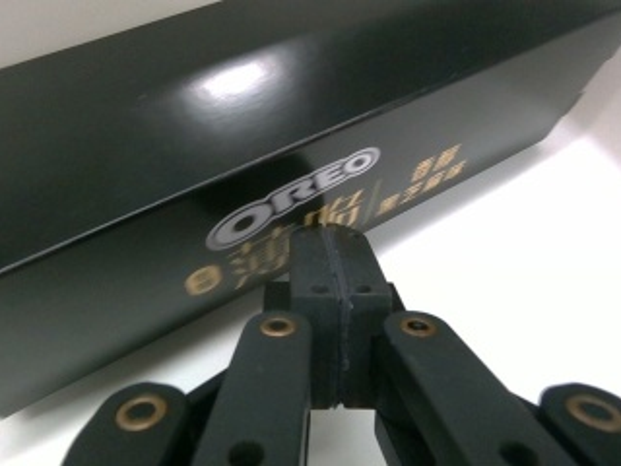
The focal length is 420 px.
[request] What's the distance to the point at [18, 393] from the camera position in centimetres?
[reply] 9.7 cm
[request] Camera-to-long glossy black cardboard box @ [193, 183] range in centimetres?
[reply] 7.8 cm
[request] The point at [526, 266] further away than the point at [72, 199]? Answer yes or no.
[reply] yes
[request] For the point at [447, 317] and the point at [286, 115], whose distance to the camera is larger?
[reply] the point at [447, 317]
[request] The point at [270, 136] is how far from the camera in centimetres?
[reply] 8.5 cm
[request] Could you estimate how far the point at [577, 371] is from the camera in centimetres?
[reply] 12.5 cm
